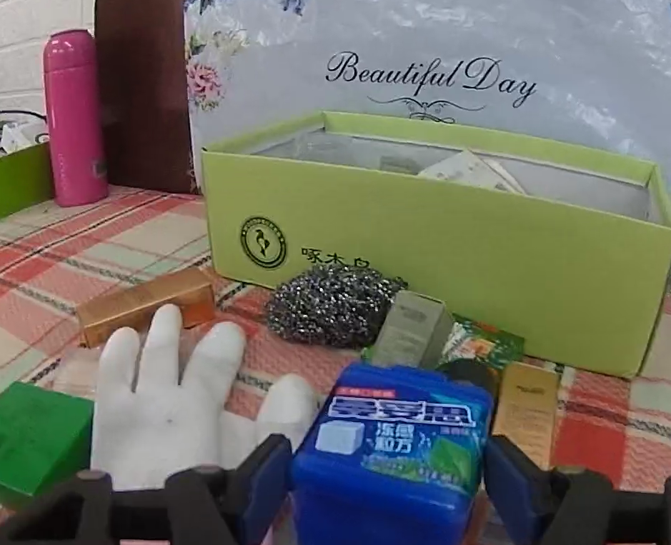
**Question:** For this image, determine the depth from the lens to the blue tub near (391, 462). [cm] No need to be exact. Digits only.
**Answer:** 12

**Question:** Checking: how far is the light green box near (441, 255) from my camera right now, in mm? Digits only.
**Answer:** 272

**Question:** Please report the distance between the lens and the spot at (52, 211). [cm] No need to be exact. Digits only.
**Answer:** 53

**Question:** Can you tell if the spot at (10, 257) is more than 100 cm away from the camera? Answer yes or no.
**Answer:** No.

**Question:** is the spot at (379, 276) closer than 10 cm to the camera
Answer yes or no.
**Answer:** No.

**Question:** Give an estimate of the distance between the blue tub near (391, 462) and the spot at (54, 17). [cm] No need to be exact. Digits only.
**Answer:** 74

